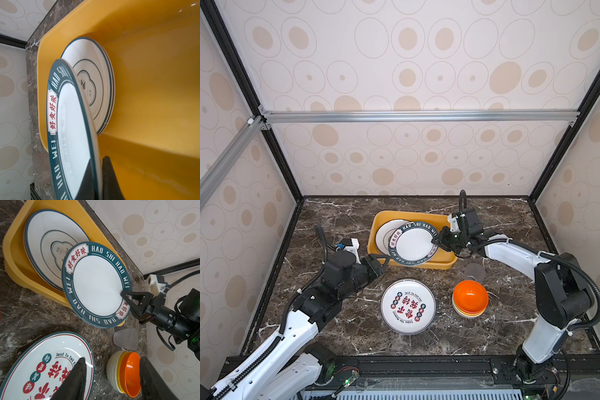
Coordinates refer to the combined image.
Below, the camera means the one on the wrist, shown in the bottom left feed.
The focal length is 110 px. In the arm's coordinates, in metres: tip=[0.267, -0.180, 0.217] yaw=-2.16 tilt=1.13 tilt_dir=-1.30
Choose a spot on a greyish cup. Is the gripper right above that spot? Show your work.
Greyish cup: pixel (126, 338)
Going straight down, the gripper lands at: (24, 350)
Gap right in the image: about 0.288 m
Gap up in the image: about 0.016 m
Image right, in the arm's axes = (cos(yaw), sin(yaw)) = (cos(-2.16), sin(-2.16)) = (-0.556, -0.831)
Image up, in the arm's axes = (-sin(yaw), cos(yaw)) = (0.831, -0.556)
Move = gap right * image right + gap up * image up = 0.288 * (-0.556, -0.831) + 0.016 * (0.831, -0.556) = (-0.147, -0.248) m
Target = tip + move = (0.267, -0.180) + (-0.147, -0.248) = (0.120, -0.428) m
Distance to move = sqrt((-0.147)^2 + (-0.248)^2) = 0.288 m
Lined up (within 0.02 m)? 0.288 >= 0.02, so no
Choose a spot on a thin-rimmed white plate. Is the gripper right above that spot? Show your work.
Thin-rimmed white plate: pixel (47, 239)
Going straight down, the gripper lands at: (24, 350)
Gap right in the image: about 0.004 m
Gap up in the image: about 0.229 m
Image right, in the arm's axes = (cos(yaw), sin(yaw)) = (cos(-2.16), sin(-2.16)) = (-0.556, -0.831)
Image up, in the arm's axes = (-sin(yaw), cos(yaw)) = (0.831, -0.556)
Move = gap right * image right + gap up * image up = 0.004 * (-0.556, -0.831) + 0.229 * (0.831, -0.556) = (0.188, -0.131) m
Target = tip + move = (0.267, -0.180) + (0.188, -0.131) = (0.455, -0.311) m
Distance to move = sqrt(0.188^2 + (-0.131)^2) = 0.229 m
Lined up (within 0.02 m)? 0.229 >= 0.02, so no
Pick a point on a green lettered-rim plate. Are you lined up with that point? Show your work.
Green lettered-rim plate: pixel (97, 286)
Going straight down, the gripper lands at: (24, 350)
Gap right in the image: about 0.104 m
Gap up in the image: about 0.132 m
Image right, in the arm's axes = (cos(yaw), sin(yaw)) = (cos(-2.16), sin(-2.16)) = (-0.556, -0.831)
Image up, in the arm's axes = (-sin(yaw), cos(yaw)) = (0.831, -0.556)
Move = gap right * image right + gap up * image up = 0.104 * (-0.556, -0.831) + 0.132 * (0.831, -0.556) = (0.052, -0.160) m
Target = tip + move = (0.267, -0.180) + (0.052, -0.160) = (0.319, -0.340) m
Distance to move = sqrt(0.052^2 + (-0.160)^2) = 0.168 m
Lined up (within 0.02 m)? 0.168 >= 0.02, so no
